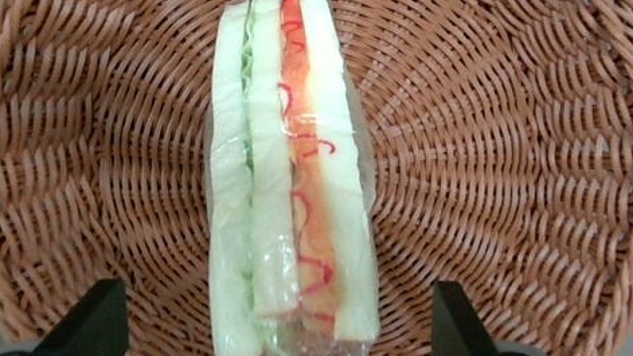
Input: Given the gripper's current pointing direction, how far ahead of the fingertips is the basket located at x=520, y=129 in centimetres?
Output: 9.3 cm
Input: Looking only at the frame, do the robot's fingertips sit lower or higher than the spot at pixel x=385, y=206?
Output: Lower
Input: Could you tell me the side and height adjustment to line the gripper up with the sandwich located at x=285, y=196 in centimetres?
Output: Right 0.1 cm; up 3.1 cm
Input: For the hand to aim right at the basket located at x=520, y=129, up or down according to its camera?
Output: Up
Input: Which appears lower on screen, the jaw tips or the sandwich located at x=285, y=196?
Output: The jaw tips
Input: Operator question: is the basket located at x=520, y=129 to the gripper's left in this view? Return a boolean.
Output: False
